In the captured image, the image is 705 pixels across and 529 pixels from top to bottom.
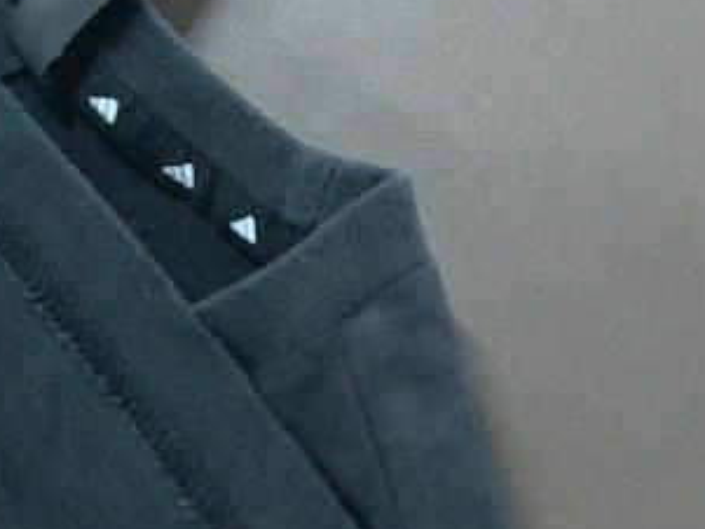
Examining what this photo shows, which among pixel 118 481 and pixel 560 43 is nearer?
pixel 118 481

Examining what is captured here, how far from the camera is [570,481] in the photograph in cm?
20.6

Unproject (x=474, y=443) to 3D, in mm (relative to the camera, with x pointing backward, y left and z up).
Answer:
(-189, -22, -32)

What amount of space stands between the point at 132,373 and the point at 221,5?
0.290ft

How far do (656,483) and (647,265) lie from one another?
0.140ft

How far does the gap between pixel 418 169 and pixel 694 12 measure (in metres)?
0.064

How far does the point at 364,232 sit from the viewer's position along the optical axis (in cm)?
19.2

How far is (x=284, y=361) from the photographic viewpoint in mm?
187

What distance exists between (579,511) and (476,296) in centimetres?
4.7

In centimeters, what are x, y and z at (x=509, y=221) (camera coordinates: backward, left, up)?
(-21.5, -3.1, 0.9)

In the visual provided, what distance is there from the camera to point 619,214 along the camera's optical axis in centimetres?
21.3

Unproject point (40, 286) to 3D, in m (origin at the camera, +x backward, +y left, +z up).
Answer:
(-0.180, 0.051, -0.004)

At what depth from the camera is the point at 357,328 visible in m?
0.190

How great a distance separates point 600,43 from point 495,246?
0.047 metres

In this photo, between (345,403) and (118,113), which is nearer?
(345,403)

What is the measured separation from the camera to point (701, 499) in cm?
20.3

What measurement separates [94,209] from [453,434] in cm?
7.2

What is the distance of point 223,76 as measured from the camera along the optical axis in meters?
0.226

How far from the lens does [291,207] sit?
0.208m

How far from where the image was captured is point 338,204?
0.203 meters
